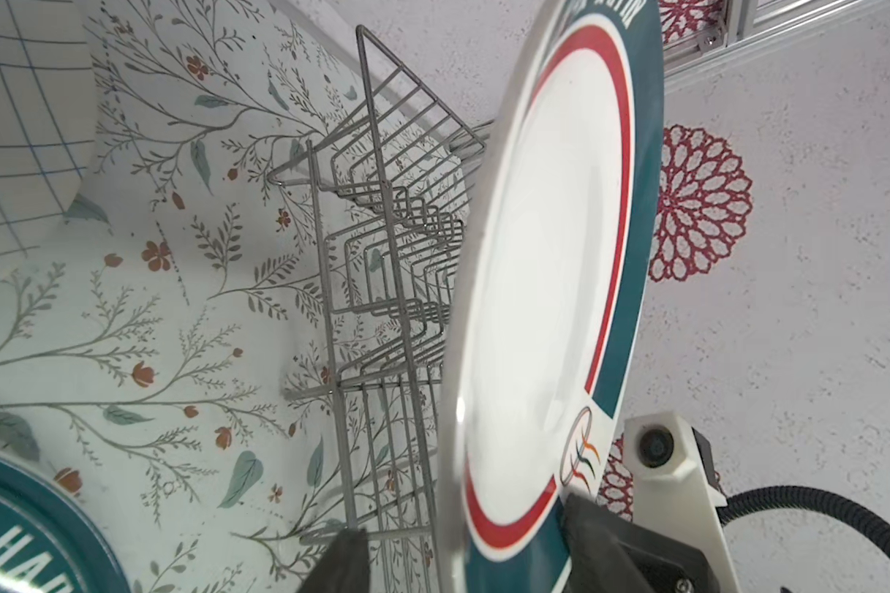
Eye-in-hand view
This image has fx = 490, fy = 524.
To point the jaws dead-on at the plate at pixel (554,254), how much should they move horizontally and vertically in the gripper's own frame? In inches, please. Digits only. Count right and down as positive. +0.9, -0.9
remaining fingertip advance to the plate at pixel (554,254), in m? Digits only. 0.077
